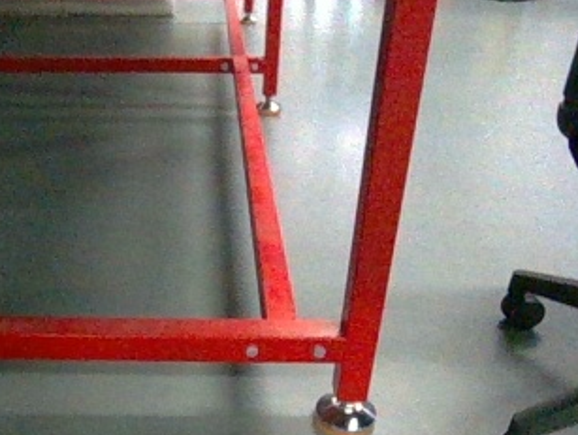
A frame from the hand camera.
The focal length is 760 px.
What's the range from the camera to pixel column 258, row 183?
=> about 131.7 cm
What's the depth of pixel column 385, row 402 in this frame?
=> about 102.4 cm
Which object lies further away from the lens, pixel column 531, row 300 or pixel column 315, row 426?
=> pixel column 531, row 300
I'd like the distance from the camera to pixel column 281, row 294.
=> about 98.7 cm
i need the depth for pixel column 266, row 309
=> about 95.3 cm
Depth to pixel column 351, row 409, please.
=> about 94.8 cm
